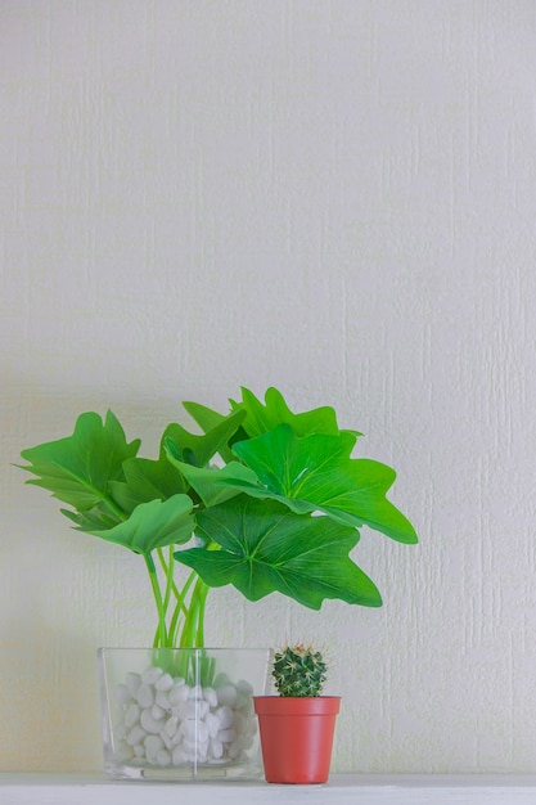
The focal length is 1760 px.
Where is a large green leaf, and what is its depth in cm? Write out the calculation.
Position in the image: (278, 554)
Edges: (196, 531), (373, 583)
Span in the image = sqrt((373 - 196)^2 + (583 - 531)^2) = 184 px
Real span ≈ 12.3 cm
Distance = focal length * real span / span in the image = 1760 * 12.3 / 184 = 117.7 cm
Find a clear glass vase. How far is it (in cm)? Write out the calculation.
Position in the image: (181, 713)
Edges: (102, 714), (253, 710)
Span in the image = sqrt((253 - 102)^2 + (714 - 710)^2) = 151 px
Real span ≈ 10.0 cm
Distance = focal length * real span / span in the image = 1760 * 10.0 / 151 = 116.6 cm
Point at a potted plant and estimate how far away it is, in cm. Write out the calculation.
Position in the image: (225, 508)
Edges: (28, 481), (410, 524)
Span in the image = sqrt((410 - 28)^2 + (524 - 481)^2) = 384 px
Real span ≈ 25.6 cm
Distance = focal length * real span / span in the image = 1760 * 25.6 / 384 = 117.3 cm
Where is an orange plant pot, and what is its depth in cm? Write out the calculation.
Position in the image: (297, 737)
Edges: (296, 782), (297, 698)
Span in the image = sqrt((297 - 296)^2 + (782 - 698)^2) = 84 px
Real span ≈ 5.4 cm
Distance = focal length * real span / span in the image = 1760 * 5.4 / 84 = 113.1 cm
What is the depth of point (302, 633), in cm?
127.4
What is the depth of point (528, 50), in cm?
133.9
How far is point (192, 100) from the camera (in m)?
1.34
